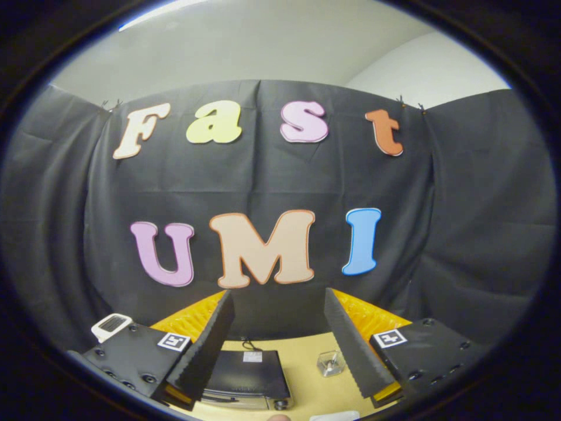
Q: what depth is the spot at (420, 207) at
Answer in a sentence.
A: It's about 727 millimeters away.
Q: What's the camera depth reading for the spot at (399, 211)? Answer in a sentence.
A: I'd estimate 723 millimeters.
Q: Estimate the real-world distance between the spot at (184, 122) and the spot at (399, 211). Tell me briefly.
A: Approximately 995 millimeters.
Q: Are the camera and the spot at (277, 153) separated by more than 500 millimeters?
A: Yep.
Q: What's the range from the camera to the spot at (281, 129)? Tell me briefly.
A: 675 millimeters or so.
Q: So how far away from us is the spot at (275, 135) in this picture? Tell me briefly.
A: 665 millimeters from the camera.
